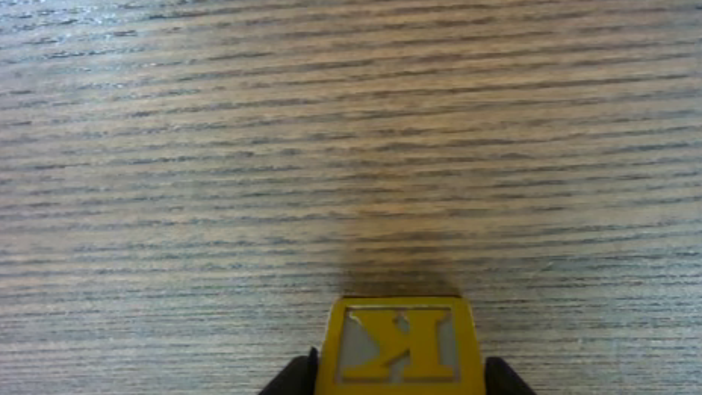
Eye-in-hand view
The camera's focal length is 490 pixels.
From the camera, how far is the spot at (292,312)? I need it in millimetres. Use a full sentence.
Looking through the camera, the spot at (292,312) is about 113 mm away.
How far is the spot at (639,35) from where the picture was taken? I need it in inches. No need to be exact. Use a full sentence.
From the lens, the spot at (639,35) is about 3 in away.
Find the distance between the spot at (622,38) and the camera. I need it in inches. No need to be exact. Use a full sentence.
The spot at (622,38) sits 3 in from the camera.
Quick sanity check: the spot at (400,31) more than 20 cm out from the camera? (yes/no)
no
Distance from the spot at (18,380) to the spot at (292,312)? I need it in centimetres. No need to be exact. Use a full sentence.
distance from the spot at (292,312) to the spot at (18,380) is roughly 7 cm
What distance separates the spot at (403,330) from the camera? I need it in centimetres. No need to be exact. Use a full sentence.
The depth of the spot at (403,330) is 9 cm.
